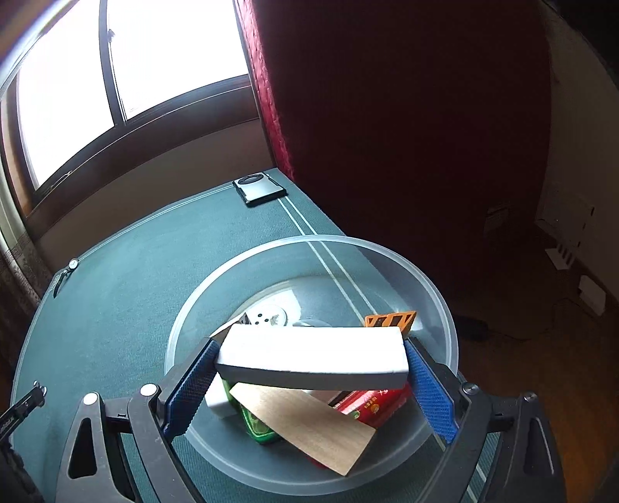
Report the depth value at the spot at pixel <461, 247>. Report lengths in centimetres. About 82.4 centimetres from the camera.
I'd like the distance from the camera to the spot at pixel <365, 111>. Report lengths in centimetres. Somewhere near 42.3 centimetres.
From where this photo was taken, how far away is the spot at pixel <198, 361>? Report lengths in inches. Roughly 3.5 inches.
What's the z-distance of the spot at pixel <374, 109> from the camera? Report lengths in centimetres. 42.5 centimetres from the camera.
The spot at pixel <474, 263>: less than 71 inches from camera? yes
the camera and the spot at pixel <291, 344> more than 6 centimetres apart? yes
